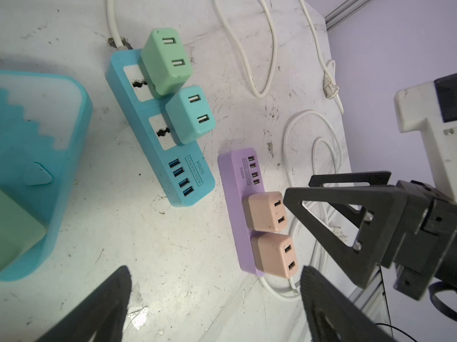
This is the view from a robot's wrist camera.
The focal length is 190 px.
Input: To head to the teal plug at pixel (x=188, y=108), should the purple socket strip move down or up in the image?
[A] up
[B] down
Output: [A] up
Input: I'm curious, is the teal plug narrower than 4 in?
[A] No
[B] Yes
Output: [B] Yes
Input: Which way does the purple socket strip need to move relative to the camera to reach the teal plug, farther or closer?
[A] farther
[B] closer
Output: [B] closer
